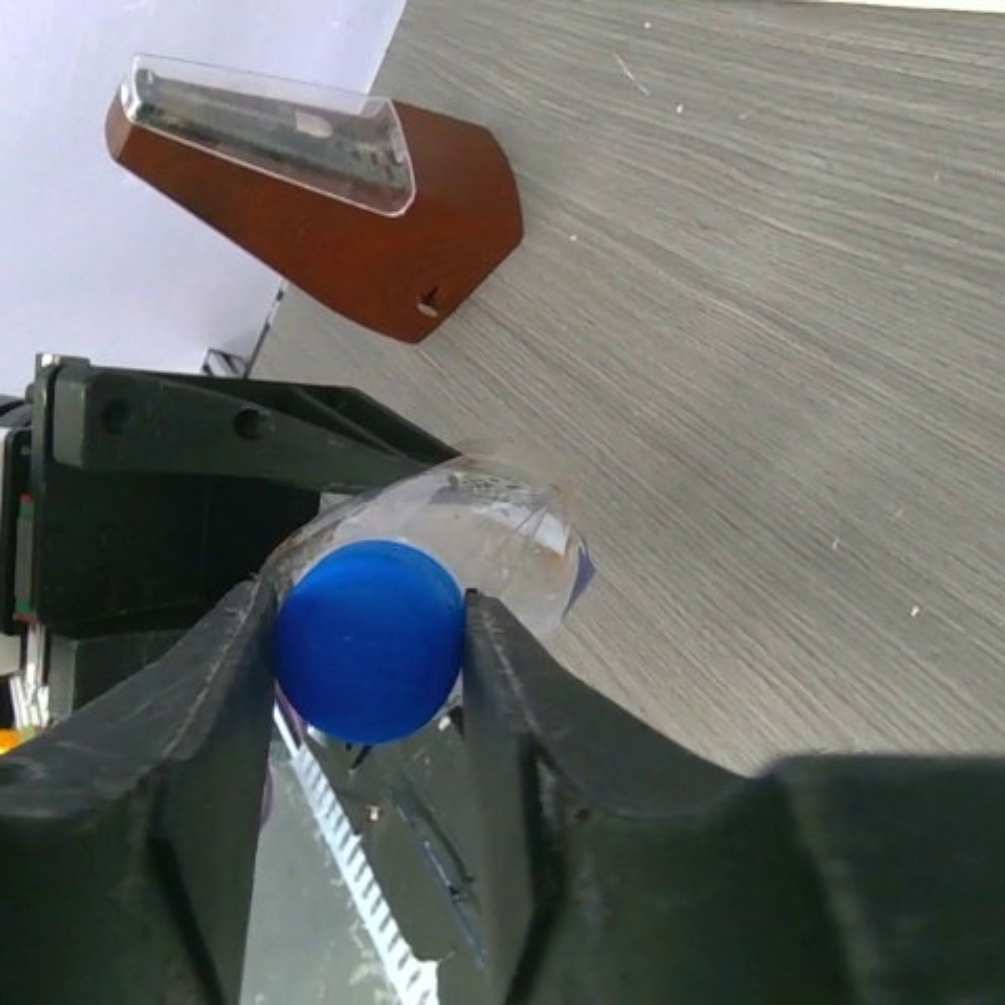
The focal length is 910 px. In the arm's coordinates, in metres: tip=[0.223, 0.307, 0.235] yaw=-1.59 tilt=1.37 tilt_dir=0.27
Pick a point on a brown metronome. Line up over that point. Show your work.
Brown metronome: at (375, 220)
Spot straight below the gripper: (964, 705)
Gap right in the picture ~ -0.189 m
Gap up in the picture ~ 0.248 m
Picture right, in the arm's axes = (cos(yaw), sin(yaw)) = (cos(-1.59), sin(-1.59)) = (-0.019, -1.000)
Picture up, in the arm's axes = (-sin(yaw), cos(yaw)) = (1.000, -0.019)
Move = gap right * picture right + gap up * picture up = -0.189 * (-0.019, -1.000) + 0.248 * (1.000, -0.019) = (0.252, 0.184) m
New position = tip + move = (0.223, 0.307) + (0.252, 0.184) = (0.475, 0.491) m
Distance to move = sqrt(0.252**2 + 0.184**2) = 0.312 m
Lined up before moving (within 0.02 m)? 0.312 >= 0.02, so no
